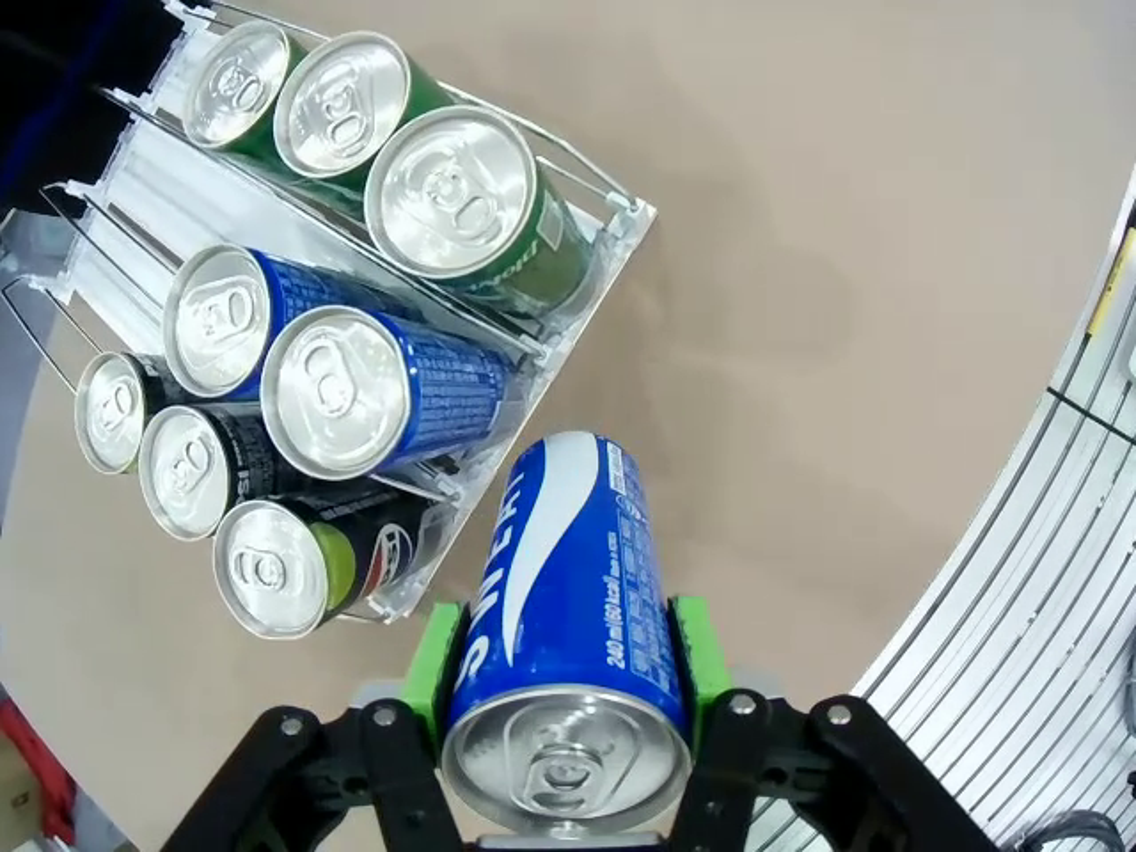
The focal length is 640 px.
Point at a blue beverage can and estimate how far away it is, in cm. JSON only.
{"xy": [565, 737], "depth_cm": 10.6}
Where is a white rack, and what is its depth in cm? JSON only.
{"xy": [167, 196], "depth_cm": 34.8}
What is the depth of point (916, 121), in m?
0.273
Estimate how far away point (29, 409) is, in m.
0.396
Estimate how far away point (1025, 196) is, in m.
0.265
